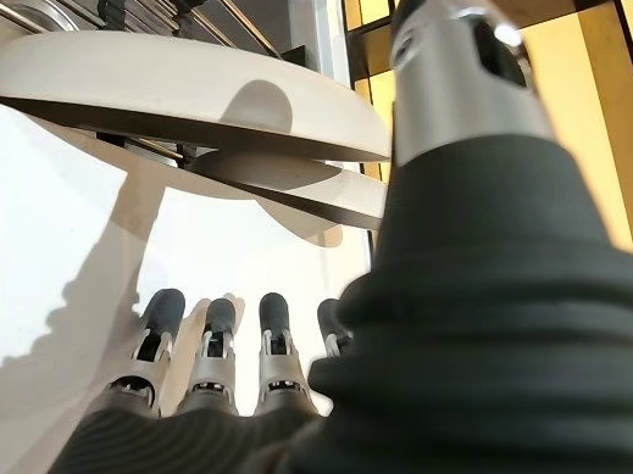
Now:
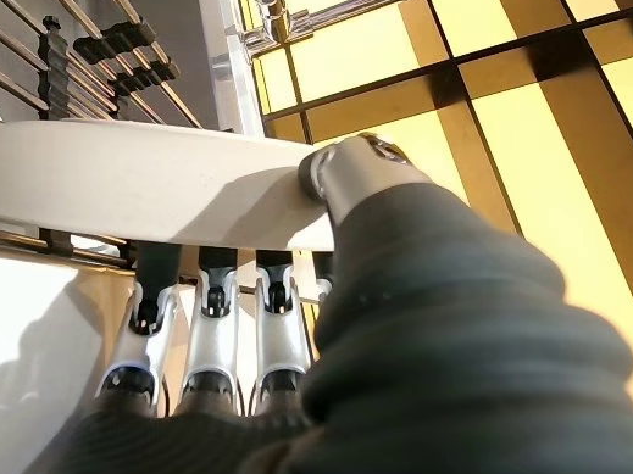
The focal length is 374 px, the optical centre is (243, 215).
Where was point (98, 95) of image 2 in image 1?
[159, 13]
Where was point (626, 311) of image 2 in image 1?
out of view
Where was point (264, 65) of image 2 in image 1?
out of view
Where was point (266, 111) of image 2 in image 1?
[354, 27]
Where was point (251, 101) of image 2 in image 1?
[333, 15]
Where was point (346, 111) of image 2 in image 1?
hidden
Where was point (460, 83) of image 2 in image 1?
out of view
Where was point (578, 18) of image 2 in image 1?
out of view
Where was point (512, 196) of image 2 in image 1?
out of view
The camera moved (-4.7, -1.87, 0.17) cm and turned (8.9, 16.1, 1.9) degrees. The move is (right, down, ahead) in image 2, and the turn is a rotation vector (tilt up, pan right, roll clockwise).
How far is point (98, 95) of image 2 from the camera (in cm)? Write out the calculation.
Same point in image 1: (159, 13)
Lens distortion: small
Corrected for the turn = (159, 13) rotated by (-8.9, -16.1, -1.9) degrees = (42, 70)
Shift in x = 42 − 98 = -56 px
Pixels from centre = 42 − 243 = -201 px
Depth = (focal length × move right − pixels from centre × move ahead) / shift = (374 × (-4.7) − (-201) × 0.17) / (-56) = (-1757.8 − (-34.17)) / (-56) = -1723.63 / (-56) = 30.8 cm
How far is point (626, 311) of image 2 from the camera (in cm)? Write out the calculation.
Same point in image 1: out of view, so can't triangulate
Depth by eye ≈ 44.0 cm
